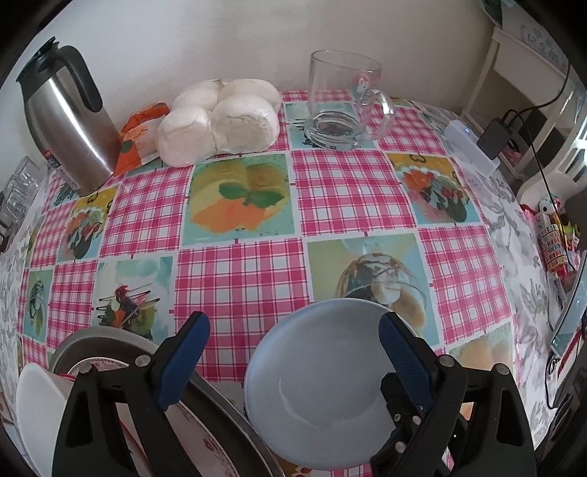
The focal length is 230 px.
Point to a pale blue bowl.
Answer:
(323, 382)

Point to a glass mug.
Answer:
(341, 102)

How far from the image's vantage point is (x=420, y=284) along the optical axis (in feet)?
0.610

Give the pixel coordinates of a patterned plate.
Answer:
(206,440)

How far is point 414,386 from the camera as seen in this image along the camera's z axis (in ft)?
0.223

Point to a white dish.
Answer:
[40, 400]

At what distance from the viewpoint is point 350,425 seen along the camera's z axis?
0.121 metres

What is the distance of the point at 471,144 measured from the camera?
0.822 ft

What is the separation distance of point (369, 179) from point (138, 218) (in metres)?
0.270

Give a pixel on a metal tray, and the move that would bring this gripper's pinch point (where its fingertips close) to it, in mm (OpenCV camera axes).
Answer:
[219,403], offset (-41, 51, -29)

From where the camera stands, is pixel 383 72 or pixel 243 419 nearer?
pixel 243 419

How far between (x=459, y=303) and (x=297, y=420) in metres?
0.184

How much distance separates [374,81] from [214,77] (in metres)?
0.300

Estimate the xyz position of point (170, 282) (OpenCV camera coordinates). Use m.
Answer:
(-0.114, 0.028, 0.188)

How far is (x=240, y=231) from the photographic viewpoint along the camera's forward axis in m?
0.208

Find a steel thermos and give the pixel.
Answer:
(66, 124)

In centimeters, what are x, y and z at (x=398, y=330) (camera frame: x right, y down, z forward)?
(4.8, 3.5, 8.9)

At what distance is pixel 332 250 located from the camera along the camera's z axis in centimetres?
20.1

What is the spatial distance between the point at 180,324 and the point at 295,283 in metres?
0.109

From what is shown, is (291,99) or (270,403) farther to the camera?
(291,99)

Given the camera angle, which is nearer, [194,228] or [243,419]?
[243,419]

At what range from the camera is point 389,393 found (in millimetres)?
115

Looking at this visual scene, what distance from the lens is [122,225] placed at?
212mm
